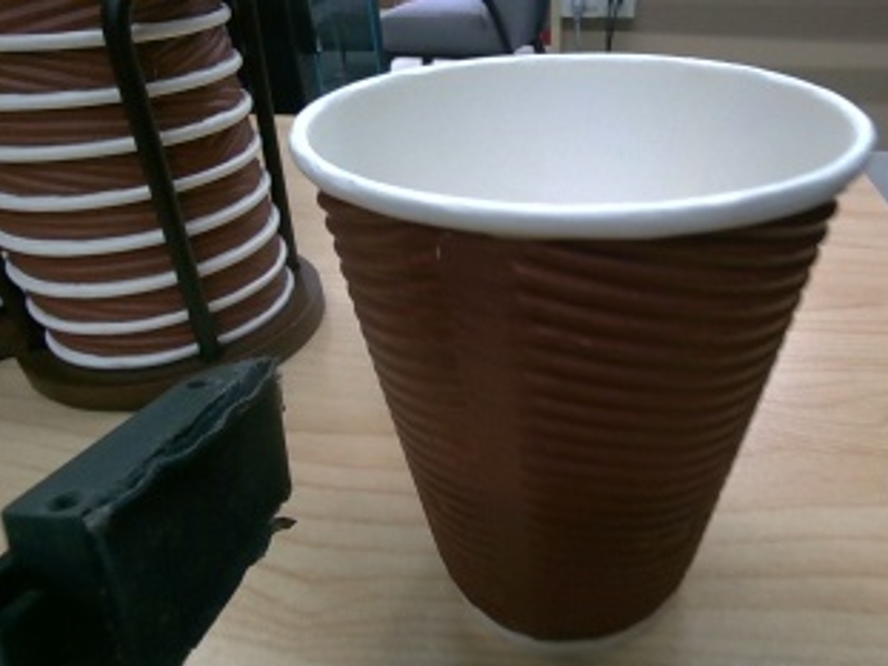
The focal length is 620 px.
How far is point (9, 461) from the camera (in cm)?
18.7
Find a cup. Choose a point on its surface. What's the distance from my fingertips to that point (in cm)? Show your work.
Where the fingertips would meet: pixel (587, 378), depth ≈ 11.2 cm
Cup: pixel (635, 290), depth ≈ 7.3 cm
Forward = object depth - fingertip depth = 7.3 - 11.2 = -3.9 cm
Right of the fingertips ≈ 0.3 cm
Down from the fingertips ≈ -1.3 cm
Total distance = √(forward² + right² + down²) = √((-3.9)² + 0.3² + (-1.3)²) = 4.1 cm
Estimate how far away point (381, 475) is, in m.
0.181
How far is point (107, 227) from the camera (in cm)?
18.0
